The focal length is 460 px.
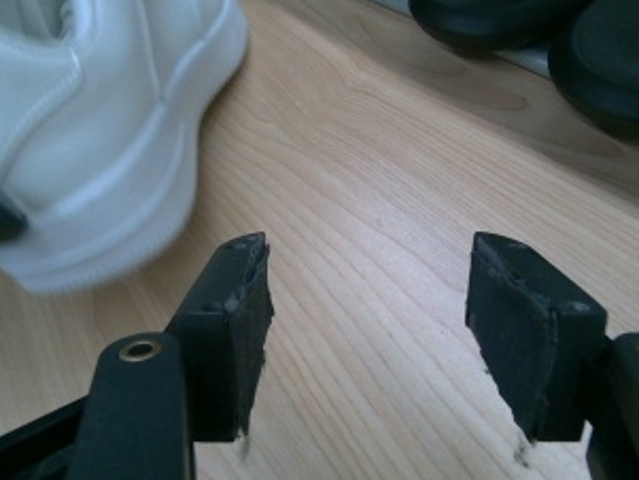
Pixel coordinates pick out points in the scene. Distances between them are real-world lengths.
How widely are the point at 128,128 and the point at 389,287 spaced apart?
0.394 feet

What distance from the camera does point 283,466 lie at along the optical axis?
17.4cm

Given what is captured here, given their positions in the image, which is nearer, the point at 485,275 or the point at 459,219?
the point at 485,275

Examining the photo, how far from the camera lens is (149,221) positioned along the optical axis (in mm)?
178

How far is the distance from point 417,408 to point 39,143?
6.21 inches

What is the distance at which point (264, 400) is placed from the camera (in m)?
0.190

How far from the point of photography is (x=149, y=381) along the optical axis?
62 millimetres

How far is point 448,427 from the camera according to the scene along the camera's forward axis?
0.163 metres

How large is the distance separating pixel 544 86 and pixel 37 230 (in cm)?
23.3

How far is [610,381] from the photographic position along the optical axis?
66 millimetres

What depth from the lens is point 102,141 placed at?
0.161m

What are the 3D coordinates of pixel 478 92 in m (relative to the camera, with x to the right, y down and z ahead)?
(0.084, -0.077, 0.239)

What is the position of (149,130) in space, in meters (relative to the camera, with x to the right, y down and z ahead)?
(-0.064, -0.041, 0.176)

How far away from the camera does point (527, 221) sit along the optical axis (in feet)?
0.637

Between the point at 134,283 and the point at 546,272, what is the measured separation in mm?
215

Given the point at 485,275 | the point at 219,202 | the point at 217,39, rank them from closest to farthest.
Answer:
the point at 485,275
the point at 219,202
the point at 217,39

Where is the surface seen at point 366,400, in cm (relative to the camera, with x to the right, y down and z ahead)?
(1.8, 6.2, 17.7)

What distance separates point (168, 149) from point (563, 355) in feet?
0.529

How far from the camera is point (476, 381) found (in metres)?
0.168

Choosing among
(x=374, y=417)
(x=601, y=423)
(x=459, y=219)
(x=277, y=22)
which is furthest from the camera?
(x=277, y=22)

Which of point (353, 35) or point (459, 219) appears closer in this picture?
point (459, 219)

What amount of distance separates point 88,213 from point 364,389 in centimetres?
12.1
